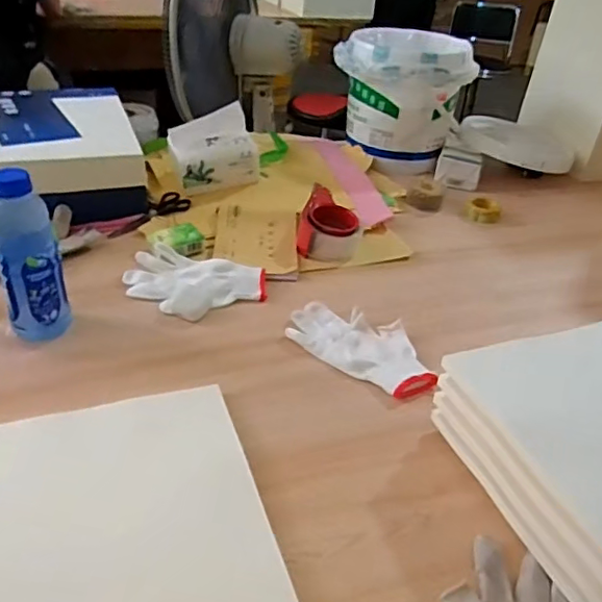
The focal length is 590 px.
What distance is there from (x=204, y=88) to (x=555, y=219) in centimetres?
79.6

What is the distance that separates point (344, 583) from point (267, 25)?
112.1cm

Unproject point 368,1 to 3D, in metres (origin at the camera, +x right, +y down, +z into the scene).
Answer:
(0.296, -1.320, 2.599)

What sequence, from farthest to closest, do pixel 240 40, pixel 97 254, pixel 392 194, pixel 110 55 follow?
pixel 110 55 → pixel 240 40 → pixel 392 194 → pixel 97 254

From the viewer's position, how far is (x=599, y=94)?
1.237m

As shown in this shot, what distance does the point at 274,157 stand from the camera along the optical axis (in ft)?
3.763

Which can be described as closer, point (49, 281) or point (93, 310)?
point (49, 281)

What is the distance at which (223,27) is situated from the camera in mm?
1267

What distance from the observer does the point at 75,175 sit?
0.882 m

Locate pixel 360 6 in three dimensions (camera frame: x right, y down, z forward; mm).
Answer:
(265, -1302, 2609)

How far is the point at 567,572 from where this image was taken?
1.570 feet

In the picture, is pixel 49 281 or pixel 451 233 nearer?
pixel 49 281

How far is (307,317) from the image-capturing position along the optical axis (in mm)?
777

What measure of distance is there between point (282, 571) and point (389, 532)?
10.6cm

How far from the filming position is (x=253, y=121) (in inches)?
54.65

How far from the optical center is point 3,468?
0.527 m

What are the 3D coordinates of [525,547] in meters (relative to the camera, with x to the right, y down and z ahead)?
(0.199, 0.218, 0.522)

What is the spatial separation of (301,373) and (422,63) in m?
0.701

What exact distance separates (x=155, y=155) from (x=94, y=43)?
1389 mm

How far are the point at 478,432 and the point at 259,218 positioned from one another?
0.536 metres

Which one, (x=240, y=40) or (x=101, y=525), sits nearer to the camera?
(x=101, y=525)

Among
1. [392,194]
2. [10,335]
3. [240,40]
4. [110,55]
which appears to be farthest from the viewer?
[110,55]

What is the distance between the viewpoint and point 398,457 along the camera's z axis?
1.972ft
